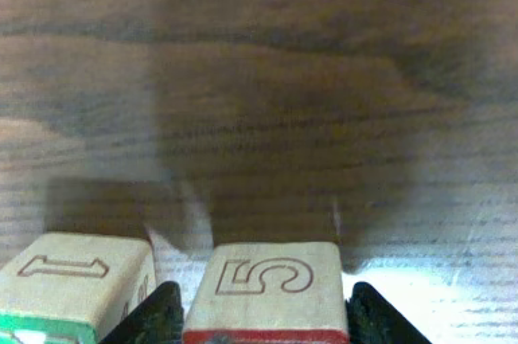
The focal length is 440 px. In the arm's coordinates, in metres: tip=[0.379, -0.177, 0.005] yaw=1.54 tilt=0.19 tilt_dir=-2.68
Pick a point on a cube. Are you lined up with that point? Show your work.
Cube: pixel (264, 339)
Where the gripper would land: (256, 307)
Error right in the picture ≈ 0.003 m
Error up in the picture ≈ 0.007 m, after correcting for the viewing angle (in raw pixels, the point is below the landing spot)
Picture right, in the arm's axes = (cos(yaw), sin(yaw)) = (cos(1.54), sin(1.54)) = (0.031, 1.000)
Picture up, in the arm's axes = (-sin(yaw), cos(yaw)) = (-1.000, 0.031)
Move = error right * picture right + error up * picture up = 0.003 * (0.031, 1.000) + 0.007 * (-1.000, 0.031) = (-0.007, 0.003) m
New position = tip + move = (0.379, -0.177) + (-0.007, 0.003) = (0.372, -0.174) m
Distance to move = sqrt((-0.007)^2 + 0.003^2) = 0.008 m
Lined up (within 0.02 m)? 0.008 < 0.02, so yes
